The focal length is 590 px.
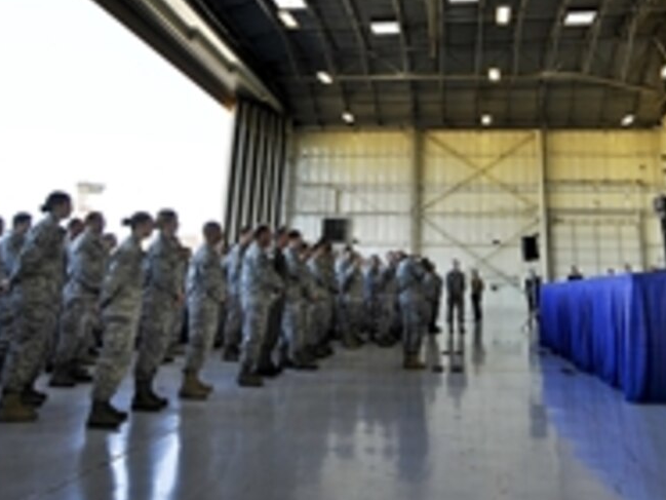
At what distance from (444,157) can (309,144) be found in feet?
13.4

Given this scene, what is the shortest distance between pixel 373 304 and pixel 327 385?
5.50m

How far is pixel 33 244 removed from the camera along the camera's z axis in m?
3.62

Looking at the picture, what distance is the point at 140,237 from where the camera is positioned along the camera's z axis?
3.71 metres

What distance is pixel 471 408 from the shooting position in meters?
4.00

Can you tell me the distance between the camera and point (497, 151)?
57.9 feet

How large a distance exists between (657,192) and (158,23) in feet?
44.7

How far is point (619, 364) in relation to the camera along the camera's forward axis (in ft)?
15.9

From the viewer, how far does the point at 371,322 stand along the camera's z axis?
1067 cm

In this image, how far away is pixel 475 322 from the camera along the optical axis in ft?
47.0

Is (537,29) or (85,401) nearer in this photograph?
(85,401)

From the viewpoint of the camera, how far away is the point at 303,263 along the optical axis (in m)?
6.64

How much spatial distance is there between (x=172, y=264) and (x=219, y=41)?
9285mm

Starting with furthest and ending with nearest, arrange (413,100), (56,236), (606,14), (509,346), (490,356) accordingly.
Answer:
(413,100), (606,14), (509,346), (490,356), (56,236)

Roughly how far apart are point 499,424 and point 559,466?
2.94ft

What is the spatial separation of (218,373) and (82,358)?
5.21 feet

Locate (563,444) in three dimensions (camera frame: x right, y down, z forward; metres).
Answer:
(1.13, 0.96, 3.02)

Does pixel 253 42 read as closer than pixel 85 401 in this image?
No

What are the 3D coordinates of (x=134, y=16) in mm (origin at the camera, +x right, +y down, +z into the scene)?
(-3568, -4188, 10366)

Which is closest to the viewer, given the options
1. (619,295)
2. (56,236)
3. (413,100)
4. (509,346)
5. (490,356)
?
(56,236)

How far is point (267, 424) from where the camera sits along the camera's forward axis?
335 cm

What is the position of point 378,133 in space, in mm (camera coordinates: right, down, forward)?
(1329, -3510, 18052)

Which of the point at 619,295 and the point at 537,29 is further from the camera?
the point at 537,29
